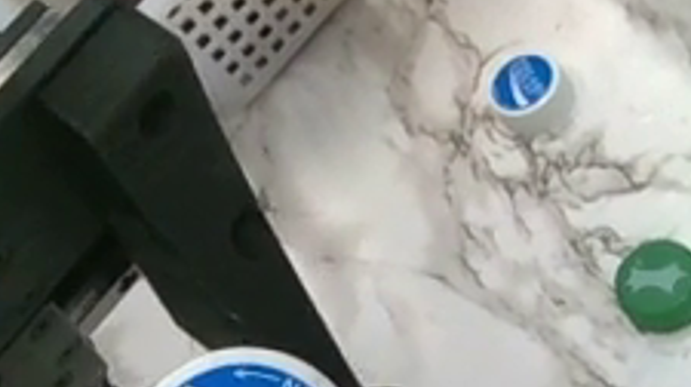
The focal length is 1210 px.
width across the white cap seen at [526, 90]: 3 cm
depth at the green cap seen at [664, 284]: 40 cm
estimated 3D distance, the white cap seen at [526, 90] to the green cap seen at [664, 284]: 10 cm
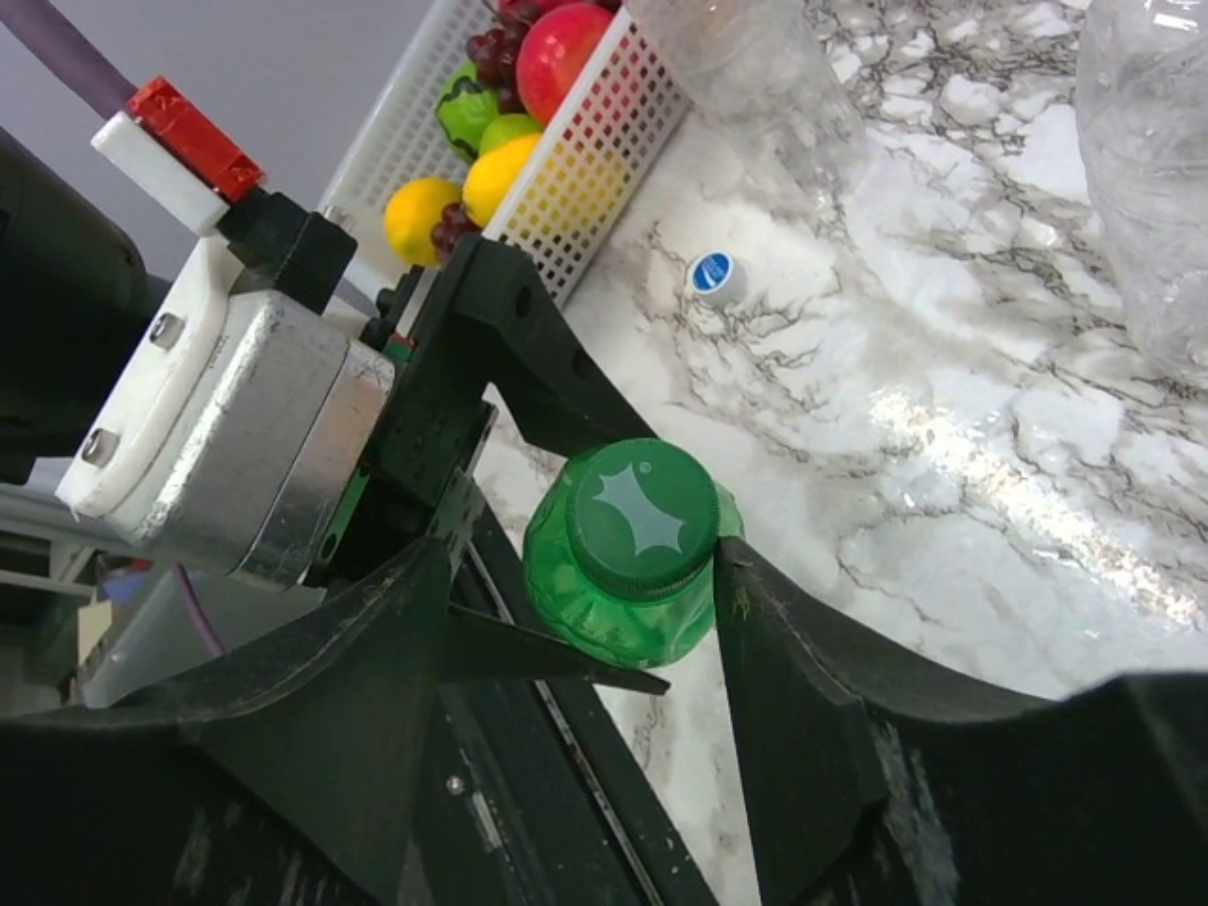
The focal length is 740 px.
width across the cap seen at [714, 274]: 3 cm
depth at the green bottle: 14 cm
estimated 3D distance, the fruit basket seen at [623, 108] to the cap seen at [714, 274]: 13 cm
